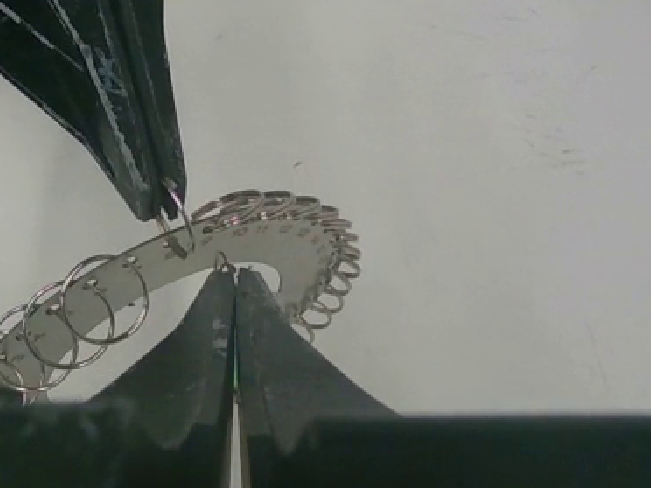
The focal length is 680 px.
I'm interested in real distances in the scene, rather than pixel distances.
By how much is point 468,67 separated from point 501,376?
25.6cm

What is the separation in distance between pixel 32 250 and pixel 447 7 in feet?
1.301

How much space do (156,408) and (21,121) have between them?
40.2 cm

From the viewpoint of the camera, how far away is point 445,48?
21.76 inches

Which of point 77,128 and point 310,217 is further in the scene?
point 310,217

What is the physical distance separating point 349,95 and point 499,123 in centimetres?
11.4

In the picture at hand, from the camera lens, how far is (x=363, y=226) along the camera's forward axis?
44.0cm

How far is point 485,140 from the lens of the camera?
505 millimetres

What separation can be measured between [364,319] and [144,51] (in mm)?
276

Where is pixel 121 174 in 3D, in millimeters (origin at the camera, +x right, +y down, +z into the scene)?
(-50, -17, 161)

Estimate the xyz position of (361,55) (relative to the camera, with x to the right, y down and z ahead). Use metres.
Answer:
(0.027, -0.146, 0.527)

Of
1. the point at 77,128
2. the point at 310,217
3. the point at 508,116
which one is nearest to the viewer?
the point at 77,128

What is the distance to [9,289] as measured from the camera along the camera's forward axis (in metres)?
0.362

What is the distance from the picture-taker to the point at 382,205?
1.484 ft

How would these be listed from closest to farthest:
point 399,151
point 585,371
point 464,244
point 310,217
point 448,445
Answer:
point 448,445 → point 310,217 → point 585,371 → point 464,244 → point 399,151

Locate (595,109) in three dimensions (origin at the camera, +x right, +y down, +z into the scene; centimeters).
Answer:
(20.7, -10.5, 54.9)

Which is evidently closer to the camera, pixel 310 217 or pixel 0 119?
pixel 310 217

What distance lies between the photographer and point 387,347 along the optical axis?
1.306 ft

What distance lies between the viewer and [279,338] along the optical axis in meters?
0.105

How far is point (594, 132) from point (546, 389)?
222 mm

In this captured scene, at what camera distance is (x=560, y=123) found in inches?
20.95

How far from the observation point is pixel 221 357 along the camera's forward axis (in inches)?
3.79

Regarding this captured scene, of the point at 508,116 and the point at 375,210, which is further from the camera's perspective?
the point at 508,116
